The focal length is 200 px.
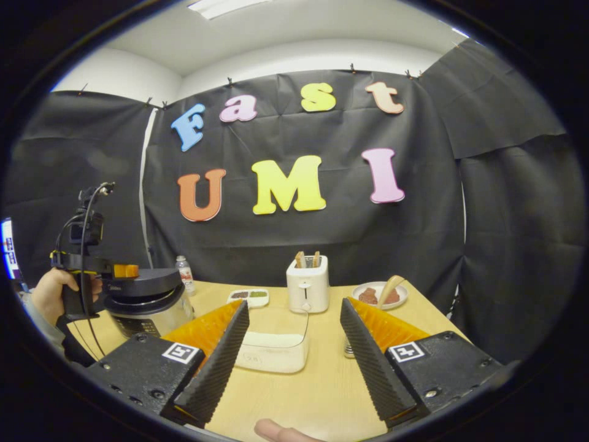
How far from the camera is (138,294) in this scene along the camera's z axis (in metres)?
0.291

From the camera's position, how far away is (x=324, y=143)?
0.923m

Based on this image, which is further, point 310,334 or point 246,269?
point 246,269

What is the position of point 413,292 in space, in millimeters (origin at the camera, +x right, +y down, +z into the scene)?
(445, 298, 590)

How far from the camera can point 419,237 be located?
80.1 cm

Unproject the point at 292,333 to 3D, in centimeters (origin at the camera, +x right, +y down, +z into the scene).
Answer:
(-0.4, 33.7, 44.2)

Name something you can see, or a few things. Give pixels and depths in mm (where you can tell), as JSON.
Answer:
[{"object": "toaster", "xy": [307, 283], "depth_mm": 555}, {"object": "wooden table", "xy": [319, 393]}]

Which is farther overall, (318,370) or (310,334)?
(310,334)

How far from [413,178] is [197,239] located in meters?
1.124

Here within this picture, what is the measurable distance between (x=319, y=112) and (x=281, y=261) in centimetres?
92.0

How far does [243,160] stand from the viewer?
95.8cm

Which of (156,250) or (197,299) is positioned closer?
(197,299)

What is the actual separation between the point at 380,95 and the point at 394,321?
50.74 inches

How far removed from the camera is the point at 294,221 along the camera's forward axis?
913 mm

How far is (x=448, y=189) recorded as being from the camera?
0.765m

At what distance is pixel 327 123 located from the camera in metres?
0.919

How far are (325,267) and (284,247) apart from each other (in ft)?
1.121

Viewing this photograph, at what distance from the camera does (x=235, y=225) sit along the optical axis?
0.936 m
